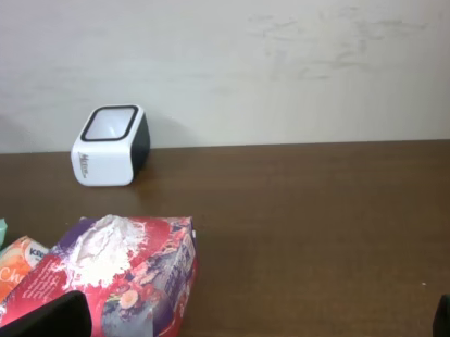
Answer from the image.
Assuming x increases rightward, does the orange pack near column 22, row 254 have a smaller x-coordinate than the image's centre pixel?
yes

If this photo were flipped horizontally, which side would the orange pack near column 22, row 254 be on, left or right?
right

